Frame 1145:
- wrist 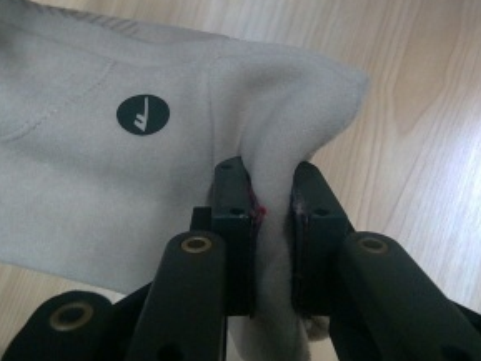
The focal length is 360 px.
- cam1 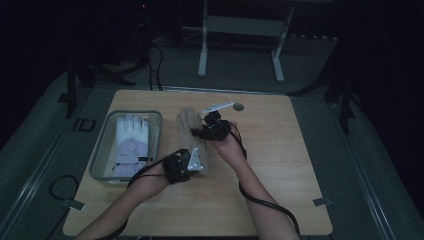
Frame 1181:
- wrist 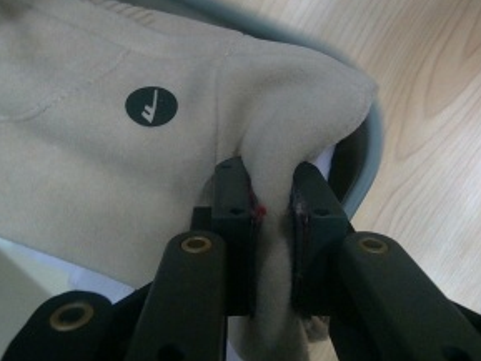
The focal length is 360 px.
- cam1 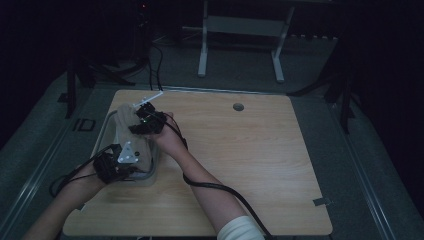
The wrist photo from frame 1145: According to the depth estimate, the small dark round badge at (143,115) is 4.6 inches from the camera.
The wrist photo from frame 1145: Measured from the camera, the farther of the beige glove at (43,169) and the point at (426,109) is the point at (426,109).
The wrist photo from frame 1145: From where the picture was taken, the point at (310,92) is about 4.5 inches away.
